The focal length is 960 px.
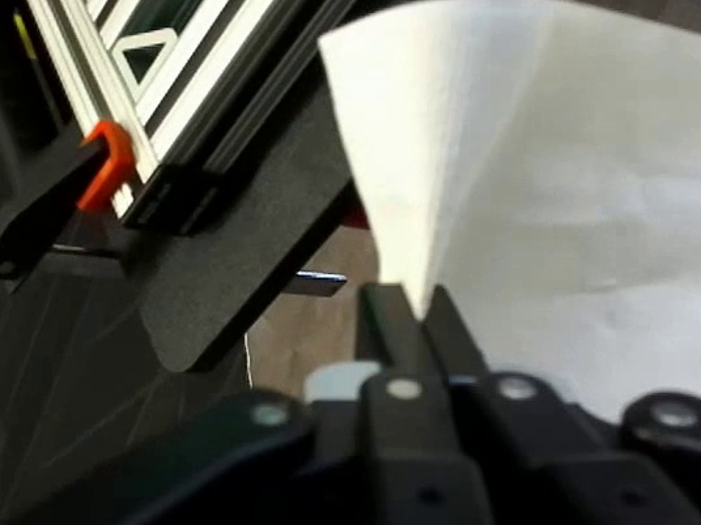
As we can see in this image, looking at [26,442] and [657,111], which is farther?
[26,442]

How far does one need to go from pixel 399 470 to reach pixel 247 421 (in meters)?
0.02

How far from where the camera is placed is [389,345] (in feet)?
0.48

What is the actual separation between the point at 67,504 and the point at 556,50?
0.12 metres

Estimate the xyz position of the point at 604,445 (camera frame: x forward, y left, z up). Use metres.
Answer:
(0.120, -0.030, -0.022)

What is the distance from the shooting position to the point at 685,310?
7.69 inches

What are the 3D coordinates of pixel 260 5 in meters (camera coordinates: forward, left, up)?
(0.367, 0.035, 0.099)

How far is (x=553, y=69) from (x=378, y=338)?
63mm

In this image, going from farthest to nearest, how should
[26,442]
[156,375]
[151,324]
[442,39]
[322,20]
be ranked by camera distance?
[26,442] > [156,375] > [151,324] > [322,20] > [442,39]

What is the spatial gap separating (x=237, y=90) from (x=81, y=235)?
0.411 feet

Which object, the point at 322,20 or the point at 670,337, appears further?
the point at 322,20

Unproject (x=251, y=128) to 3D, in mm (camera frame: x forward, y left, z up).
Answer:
(408, 43, 58)

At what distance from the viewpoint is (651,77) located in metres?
0.19

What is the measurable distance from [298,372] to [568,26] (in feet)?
4.55

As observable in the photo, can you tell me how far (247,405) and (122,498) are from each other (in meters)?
0.02

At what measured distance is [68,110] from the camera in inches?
19.11

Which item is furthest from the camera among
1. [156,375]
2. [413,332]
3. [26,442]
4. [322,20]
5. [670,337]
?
[26,442]

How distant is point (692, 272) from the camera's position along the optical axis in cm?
19.6

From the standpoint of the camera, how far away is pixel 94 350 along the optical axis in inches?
78.50

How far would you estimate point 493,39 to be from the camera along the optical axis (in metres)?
0.17

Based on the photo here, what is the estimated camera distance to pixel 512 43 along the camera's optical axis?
0.17m

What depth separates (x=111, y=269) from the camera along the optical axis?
481 mm

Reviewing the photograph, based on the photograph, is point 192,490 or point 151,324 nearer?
point 192,490
